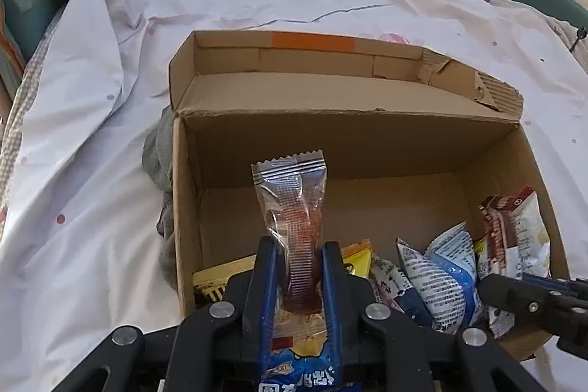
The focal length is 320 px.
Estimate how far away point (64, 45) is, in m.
0.320
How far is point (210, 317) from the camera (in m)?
0.075
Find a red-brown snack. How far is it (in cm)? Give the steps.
Pixel: (293, 194)
Edge pixels: (286, 156), (317, 312)
Apparent span = √((317 − 286)² + (312 − 156)²) = 159 px
Real span ≈ 6.1 cm
Depth = focal length × real span / apparent span = 320 × 6.1 / 159 = 12.3 cm
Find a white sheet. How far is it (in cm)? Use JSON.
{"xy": [88, 127], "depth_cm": 30.7}
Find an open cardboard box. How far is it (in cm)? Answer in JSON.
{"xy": [347, 143], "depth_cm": 22.5}
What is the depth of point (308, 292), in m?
0.113
